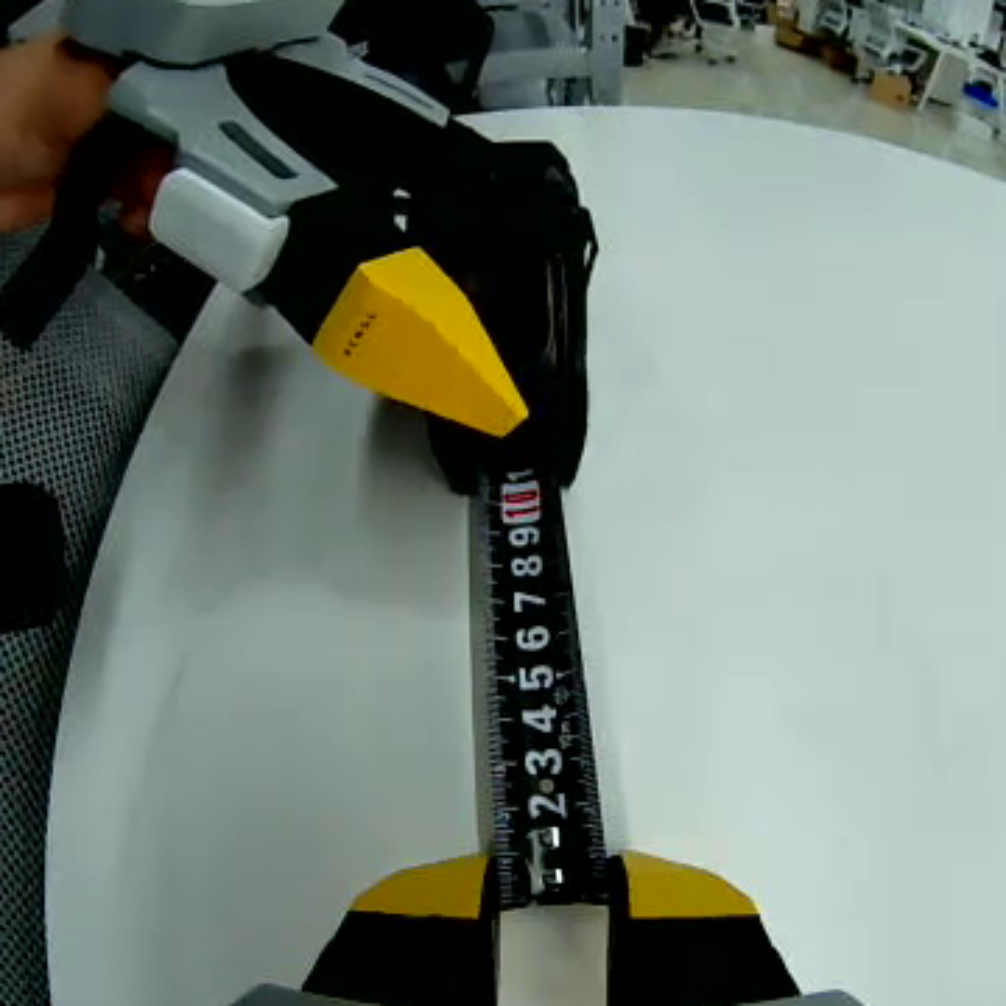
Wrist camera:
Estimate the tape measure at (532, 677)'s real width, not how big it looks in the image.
about 2.1 cm
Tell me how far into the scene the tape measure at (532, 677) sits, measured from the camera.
about 12.4 cm
